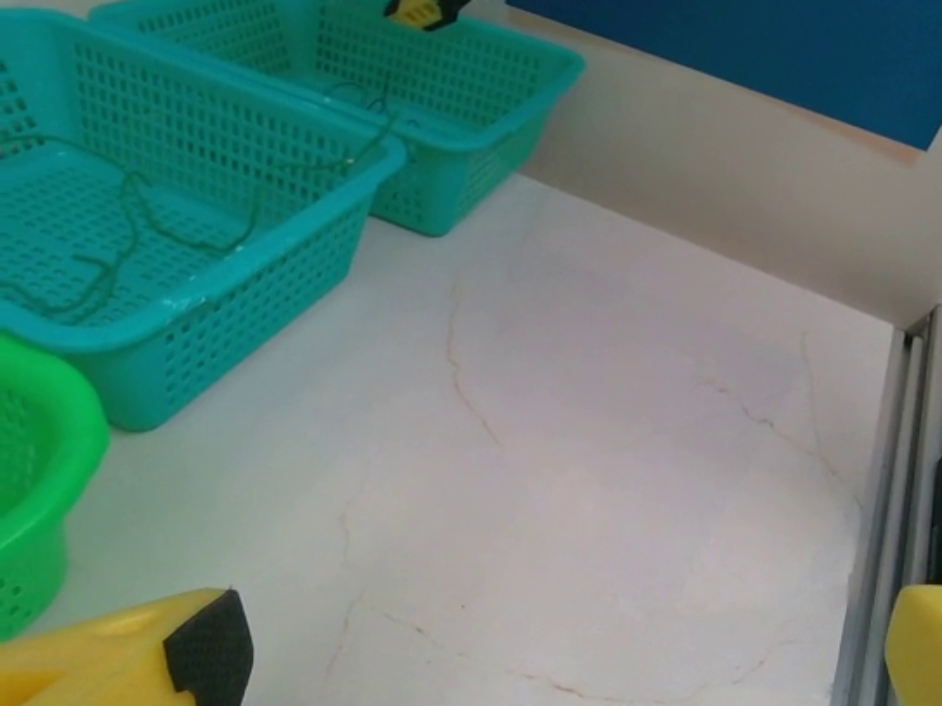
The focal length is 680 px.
Left of the end effector or right of it, where's the green basket at (52, 417)?
left
How far forward must the end effector still travel before its fingertips draw even with the green basket at (52, 417) (cm)?
approx. 16.5 cm
